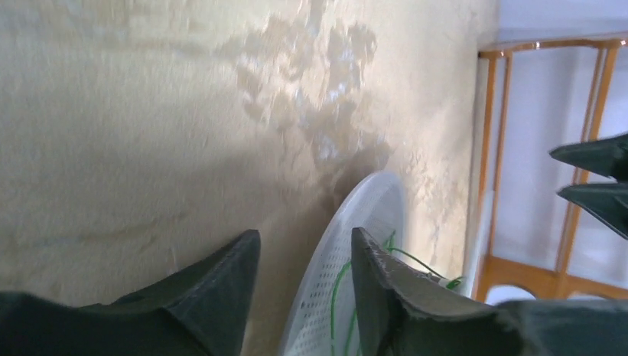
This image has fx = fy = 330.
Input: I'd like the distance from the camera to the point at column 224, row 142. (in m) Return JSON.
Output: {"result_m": 0.133}
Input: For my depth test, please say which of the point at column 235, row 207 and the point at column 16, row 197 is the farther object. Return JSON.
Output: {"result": "point at column 235, row 207"}
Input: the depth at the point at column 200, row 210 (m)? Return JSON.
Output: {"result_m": 0.128}
